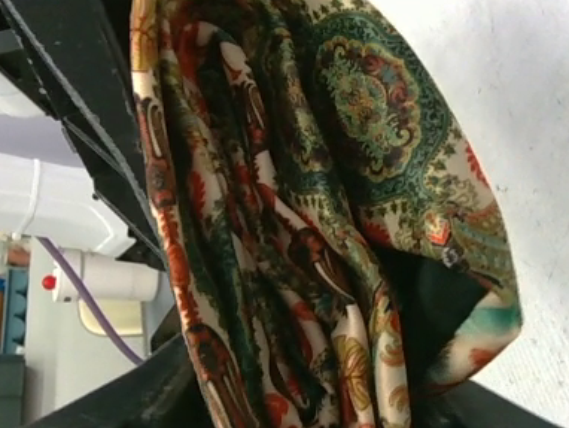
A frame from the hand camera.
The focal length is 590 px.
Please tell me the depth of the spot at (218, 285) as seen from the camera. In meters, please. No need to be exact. 0.10 m from the camera.
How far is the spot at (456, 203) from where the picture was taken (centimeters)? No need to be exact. Around 9 cm.
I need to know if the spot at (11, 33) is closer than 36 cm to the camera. Yes
